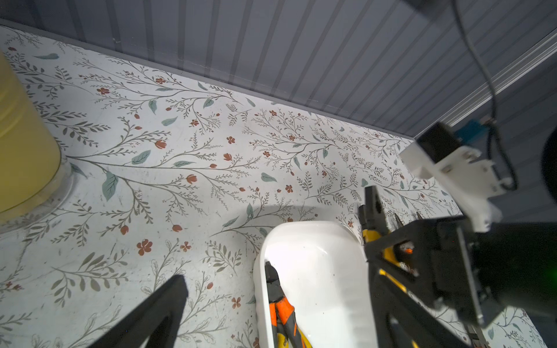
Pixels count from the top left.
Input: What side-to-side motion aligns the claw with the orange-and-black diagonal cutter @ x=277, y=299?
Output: 1 millimetre to the left.
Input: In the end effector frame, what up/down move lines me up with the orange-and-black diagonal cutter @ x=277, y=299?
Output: 144 millimetres down.
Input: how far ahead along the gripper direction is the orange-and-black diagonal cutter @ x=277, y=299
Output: 83 millimetres.
